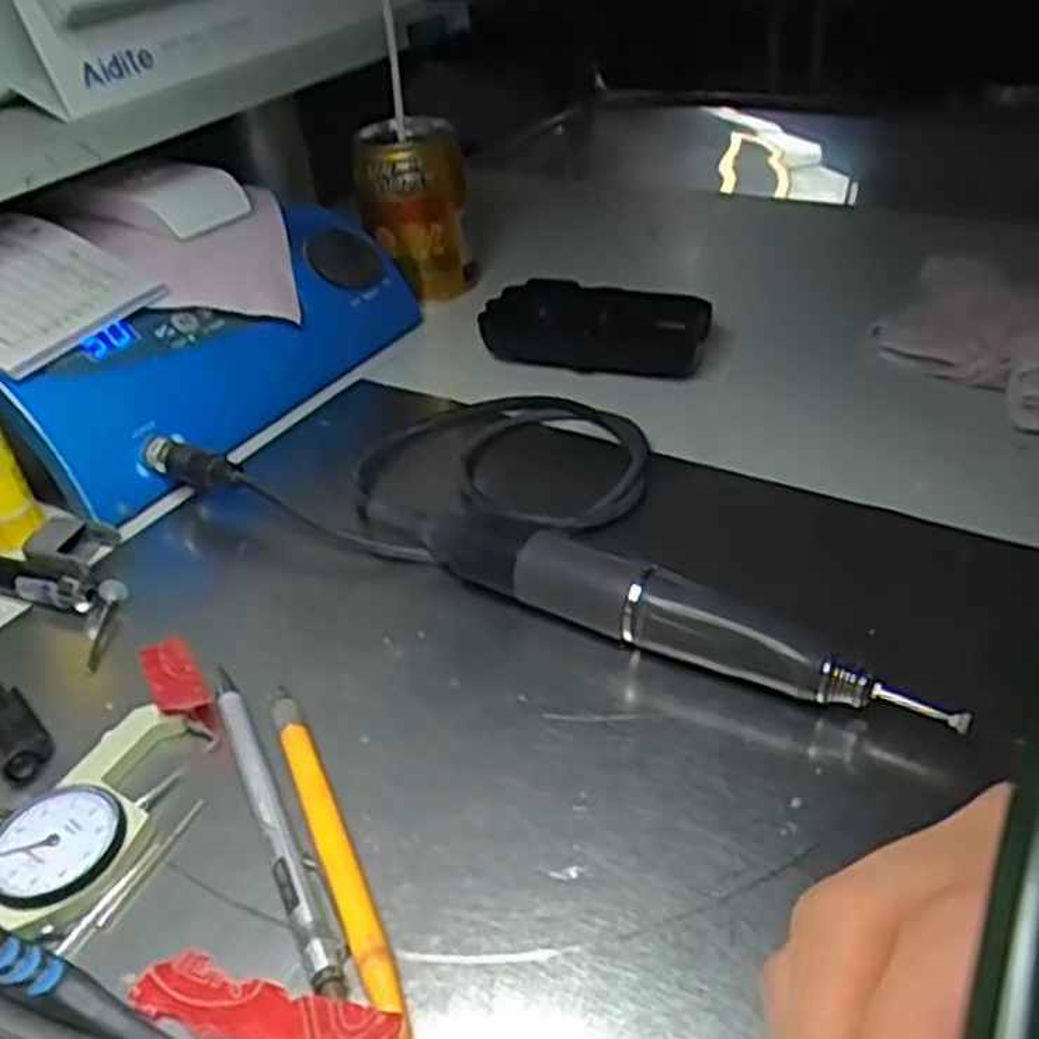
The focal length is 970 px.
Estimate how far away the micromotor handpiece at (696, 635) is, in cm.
31.4
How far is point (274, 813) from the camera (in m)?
0.27
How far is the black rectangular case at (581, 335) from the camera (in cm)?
47.7
